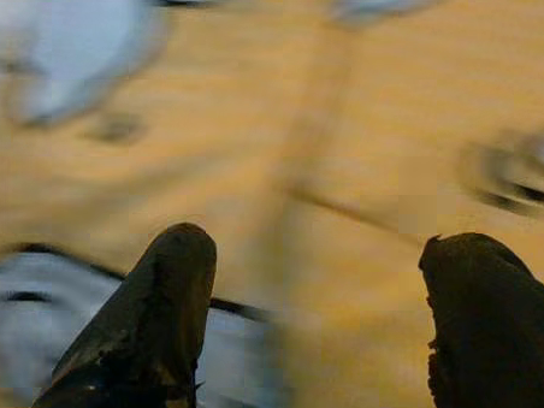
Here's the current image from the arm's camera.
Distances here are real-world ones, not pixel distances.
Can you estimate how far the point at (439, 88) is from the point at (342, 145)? 6.6 cm.
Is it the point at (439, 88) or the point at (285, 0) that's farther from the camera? The point at (285, 0).
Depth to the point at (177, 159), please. 26.4 cm.
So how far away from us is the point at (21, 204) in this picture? 29.1 cm.
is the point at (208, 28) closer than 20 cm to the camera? Nope.
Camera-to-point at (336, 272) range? 23.9 cm.
